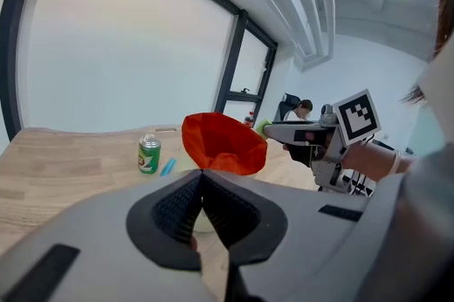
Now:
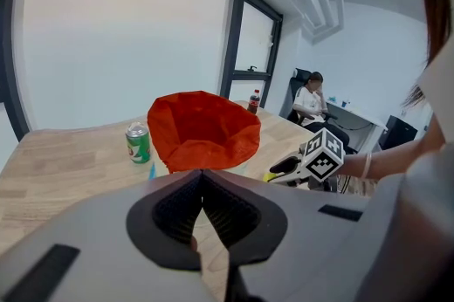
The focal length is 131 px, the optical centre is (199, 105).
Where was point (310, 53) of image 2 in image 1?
[299, 80]
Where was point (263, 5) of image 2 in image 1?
[261, 33]
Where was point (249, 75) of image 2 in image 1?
[242, 96]
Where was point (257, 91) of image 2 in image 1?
[251, 113]
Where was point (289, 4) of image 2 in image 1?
[285, 34]
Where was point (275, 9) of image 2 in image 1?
[271, 37]
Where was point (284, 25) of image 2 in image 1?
[278, 53]
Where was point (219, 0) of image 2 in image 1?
[223, 25]
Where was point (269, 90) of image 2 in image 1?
[259, 112]
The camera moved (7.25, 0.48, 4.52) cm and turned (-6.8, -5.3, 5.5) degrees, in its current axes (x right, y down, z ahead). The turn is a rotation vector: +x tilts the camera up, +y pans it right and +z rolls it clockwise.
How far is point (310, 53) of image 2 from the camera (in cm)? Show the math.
Same point in image 1: (299, 80)
Lens distortion: too large to triangulate
Estimated depth ≈ 185.0 cm
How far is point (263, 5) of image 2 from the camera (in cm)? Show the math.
Same point in image 1: (261, 33)
Lens distortion: too large to triangulate
Estimated depth ≈ 117.0 cm
